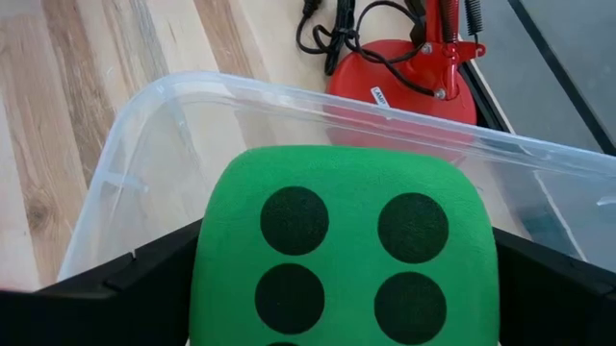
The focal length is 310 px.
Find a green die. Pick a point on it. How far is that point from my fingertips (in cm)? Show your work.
Where the fingertips would meet: pixel (338, 227), depth ~ 10.9 cm
Green die: pixel (345, 259), depth ~ 7.0 cm
Forward = object depth - fingertip depth = 7.0 - 10.9 = -3.9 cm
Right of the fingertips ~ -0.2 cm
Down from the fingertips ~ 0.1 cm
Straight-line distance = sqrt(forward**2 + right**2 + down**2) = sqrt((-3.9)**2 + (-0.2)**2 + 0.1**2) = 3.9 cm
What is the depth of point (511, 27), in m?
1.592
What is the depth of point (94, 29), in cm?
28.7
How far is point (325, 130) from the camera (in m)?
0.144
